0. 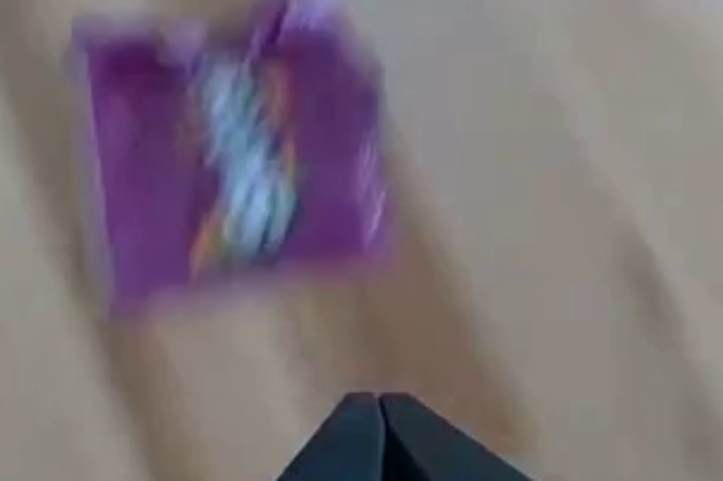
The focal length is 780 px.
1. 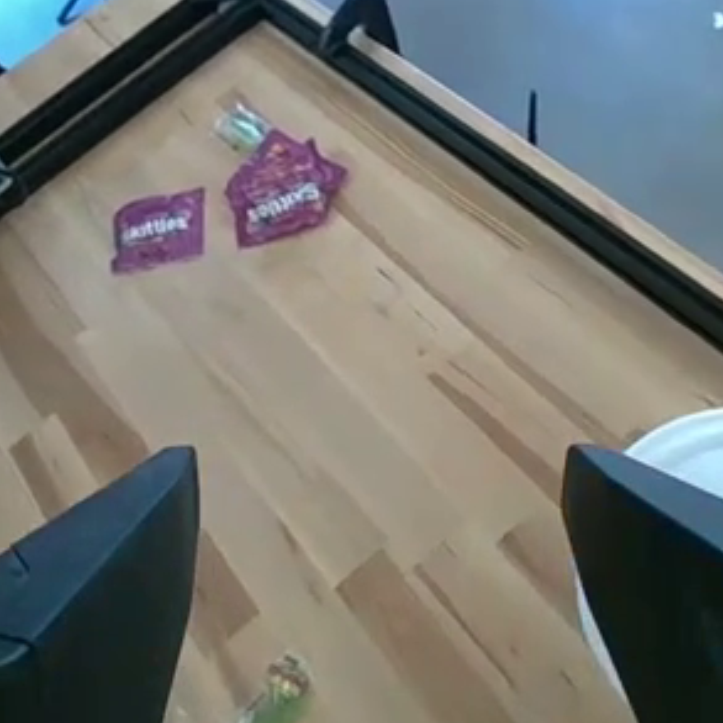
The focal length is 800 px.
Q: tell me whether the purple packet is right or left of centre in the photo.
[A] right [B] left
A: B
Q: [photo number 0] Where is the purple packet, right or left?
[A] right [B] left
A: B
